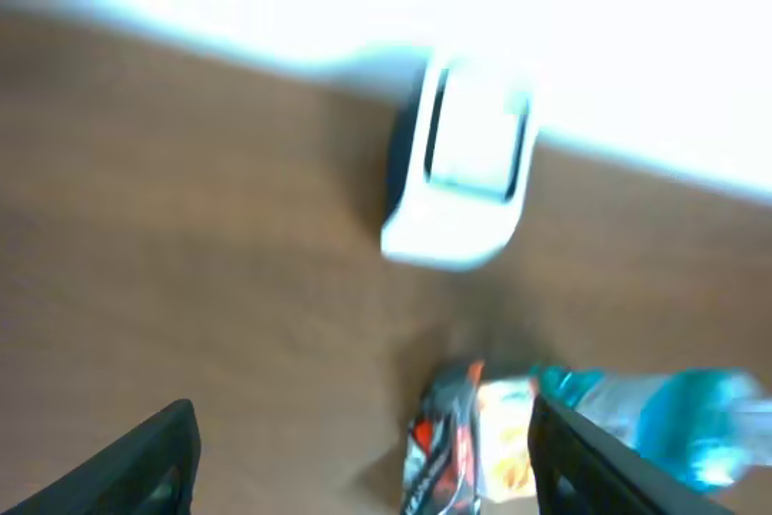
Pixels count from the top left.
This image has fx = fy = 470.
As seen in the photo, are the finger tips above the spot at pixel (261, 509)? yes
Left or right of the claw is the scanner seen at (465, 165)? right
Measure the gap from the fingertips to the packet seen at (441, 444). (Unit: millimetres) 231
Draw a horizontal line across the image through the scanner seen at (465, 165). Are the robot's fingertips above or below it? below
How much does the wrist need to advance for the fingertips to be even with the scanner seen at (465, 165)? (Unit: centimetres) 24.1
